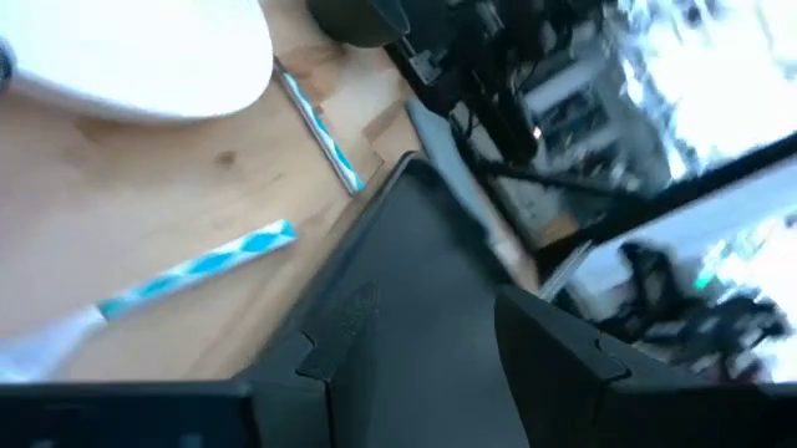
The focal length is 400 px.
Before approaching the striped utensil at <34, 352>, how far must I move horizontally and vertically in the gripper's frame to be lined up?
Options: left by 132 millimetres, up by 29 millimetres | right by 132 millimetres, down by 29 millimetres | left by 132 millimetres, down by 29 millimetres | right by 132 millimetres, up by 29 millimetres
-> left by 132 millimetres, down by 29 millimetres
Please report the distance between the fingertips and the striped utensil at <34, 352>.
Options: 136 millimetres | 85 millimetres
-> 136 millimetres
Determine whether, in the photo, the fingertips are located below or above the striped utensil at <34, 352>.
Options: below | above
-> above
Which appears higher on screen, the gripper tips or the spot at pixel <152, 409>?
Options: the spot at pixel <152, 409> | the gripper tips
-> the gripper tips
